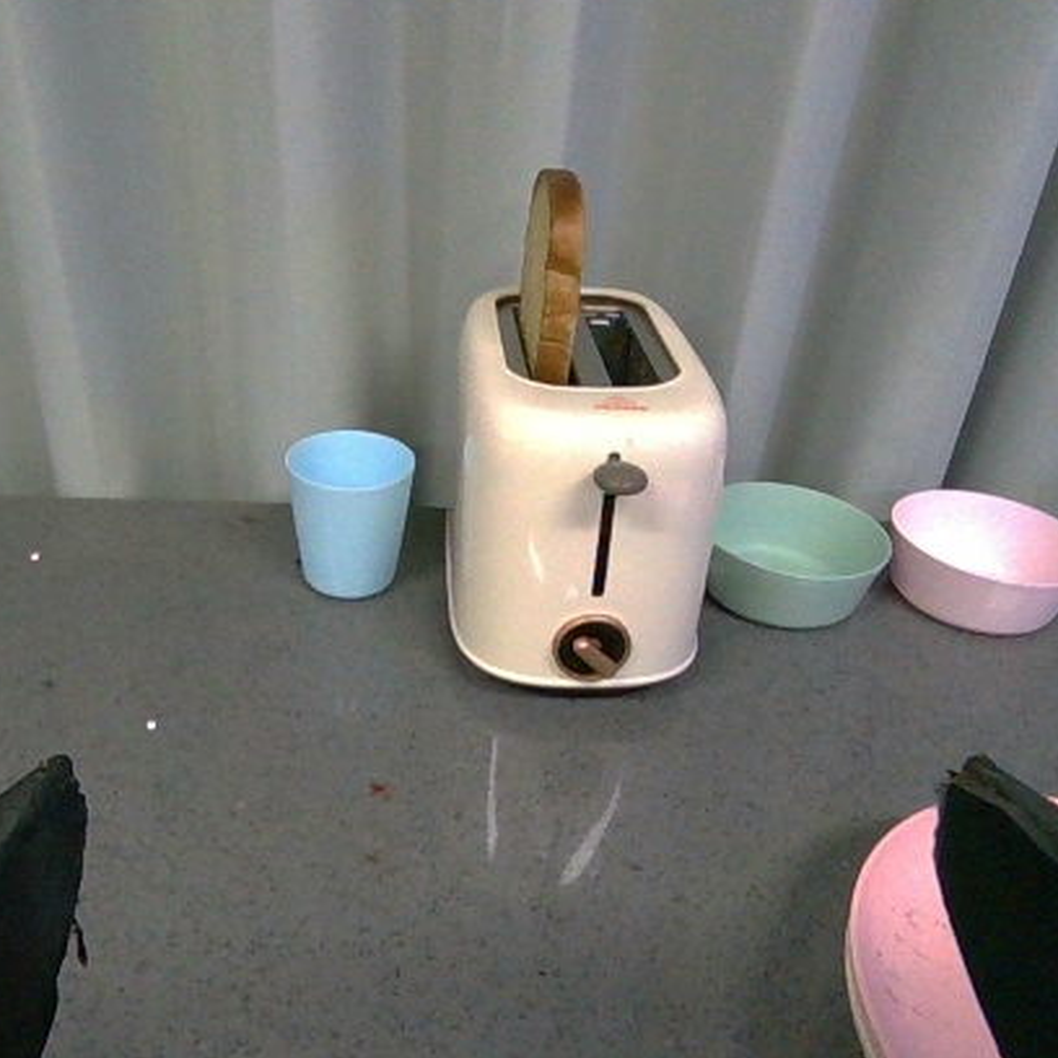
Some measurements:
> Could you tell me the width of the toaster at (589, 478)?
12.7 cm
